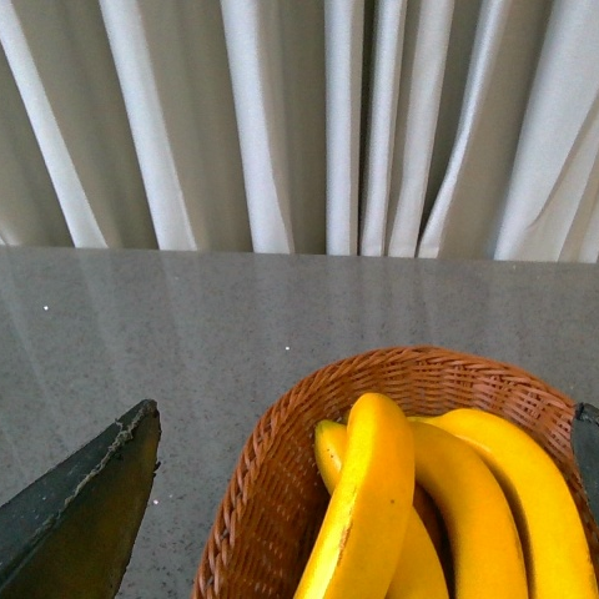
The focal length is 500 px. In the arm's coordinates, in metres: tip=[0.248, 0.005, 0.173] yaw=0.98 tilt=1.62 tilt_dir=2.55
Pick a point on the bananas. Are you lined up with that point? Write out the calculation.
Bananas: at (424, 506)
Where the gripper would land, going straight down: below the picture
Offset right in the picture: about 0.050 m
Offset up in the picture: about 0.142 m
Picture right, in the arm's axes = (cos(yaw), sin(yaw)) = (cos(0.98), sin(0.98)) = (0.557, 0.830)
Picture up, in the arm's axes = (-sin(yaw), cos(yaw)) = (-0.830, 0.557)
Move = offset right * picture right + offset up * picture up = 0.050 * (0.557, 0.830) + 0.142 * (-0.830, 0.557) = (-0.090, 0.121) m
New position = tip + move = (0.248, 0.005) + (-0.090, 0.121) = (0.158, 0.126) m
Distance to move = sqrt((-0.090)^2 + 0.121^2) = 0.151 m
Lined up (within 0.02 m)? 0.151 >= 0.02, so no
